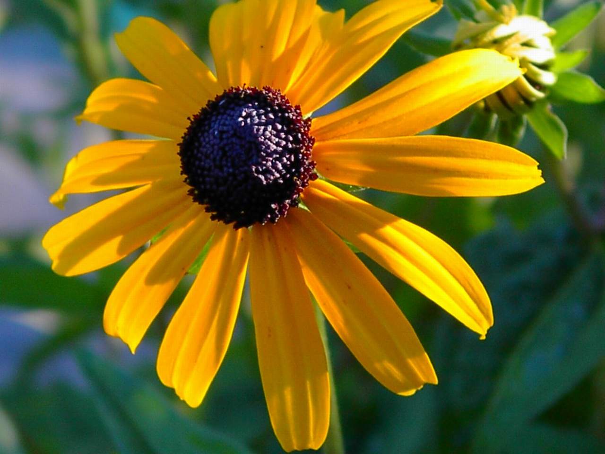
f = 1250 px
Q: If I'm looking through this camera, how far away is the yellow petal at (429, 166)?
[a] 0.042 m [b] 0.139 m [c] 0.076 m [d] 0.256 m
A: [b]
Q: Looking at this photo, what's the depth of the flower disc florets at (247, 155)?
[a] 0.150 m [b] 0.071 m
A: [a]
Q: Camera-to-point at (242, 46) range?
[a] 0.155 m [b] 0.089 m
A: [a]
Q: The green sepal at (549, 129) — depth?
[a] 0.433 m [b] 0.260 m [c] 0.156 m [d] 0.093 m
A: [c]
Q: What's the camera's distance to the point at (417, 277)?
[a] 0.085 m [b] 0.138 m
A: [b]
Q: I want to know how far the green sepal at (549, 129) is from the flower disc florets at (247, 155).
[a] 0.295 m [b] 0.038 m [c] 0.149 m [d] 0.075 m
A: [b]
